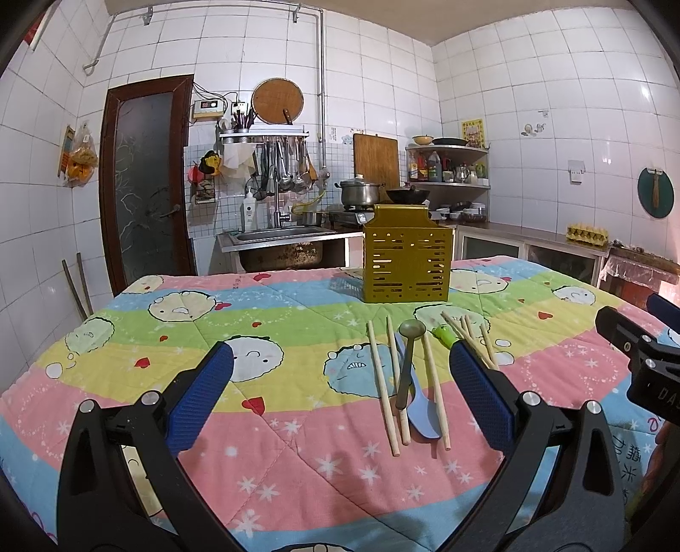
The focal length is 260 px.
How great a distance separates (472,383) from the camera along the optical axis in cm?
8.2

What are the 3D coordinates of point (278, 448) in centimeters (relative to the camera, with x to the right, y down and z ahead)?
(-4.7, 13.6, 16.4)

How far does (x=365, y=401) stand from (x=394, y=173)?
2.097 m

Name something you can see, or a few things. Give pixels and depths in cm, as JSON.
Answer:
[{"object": "yellow slotted utensil holder", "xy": [406, 263], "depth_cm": 42.9}, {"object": "fork", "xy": [444, 336], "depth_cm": 30.8}, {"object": "grey-green spoon", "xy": [406, 361], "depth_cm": 26.6}, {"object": "blue spoon", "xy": [417, 408], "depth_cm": 20.0}]

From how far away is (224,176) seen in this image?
4.790 feet

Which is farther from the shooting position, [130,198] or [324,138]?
[324,138]

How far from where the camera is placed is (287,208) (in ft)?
5.526

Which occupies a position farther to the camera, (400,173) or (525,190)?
(400,173)

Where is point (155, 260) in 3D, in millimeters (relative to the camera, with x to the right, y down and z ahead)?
(-1191, -67, 1395)

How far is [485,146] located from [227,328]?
2406mm

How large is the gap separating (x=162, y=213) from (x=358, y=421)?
169.2cm

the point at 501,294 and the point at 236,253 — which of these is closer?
the point at 501,294

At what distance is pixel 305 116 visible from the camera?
5.326 ft

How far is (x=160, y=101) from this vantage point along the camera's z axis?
3.724 ft

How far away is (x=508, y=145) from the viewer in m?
1.669

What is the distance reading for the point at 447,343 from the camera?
0.295 metres

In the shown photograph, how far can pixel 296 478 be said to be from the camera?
0.451ft

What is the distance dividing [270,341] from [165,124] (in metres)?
1.692
